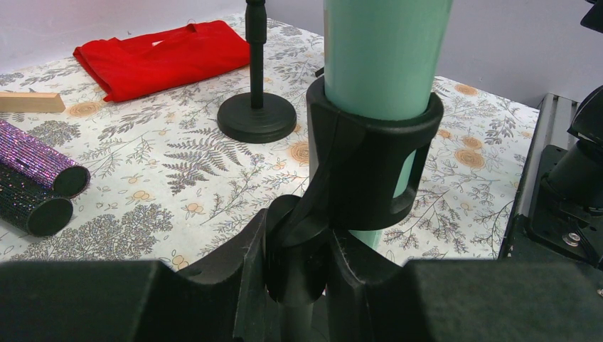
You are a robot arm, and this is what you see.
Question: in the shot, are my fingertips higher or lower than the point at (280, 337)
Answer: higher

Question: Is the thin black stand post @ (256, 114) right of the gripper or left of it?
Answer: left

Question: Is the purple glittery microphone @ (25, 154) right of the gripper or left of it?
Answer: left

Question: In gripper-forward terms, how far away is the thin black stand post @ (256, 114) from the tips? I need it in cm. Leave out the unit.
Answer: 24.3

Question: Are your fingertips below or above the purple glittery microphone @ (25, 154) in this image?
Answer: below

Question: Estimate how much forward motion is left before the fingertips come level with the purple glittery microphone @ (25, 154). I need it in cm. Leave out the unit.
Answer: 12.5

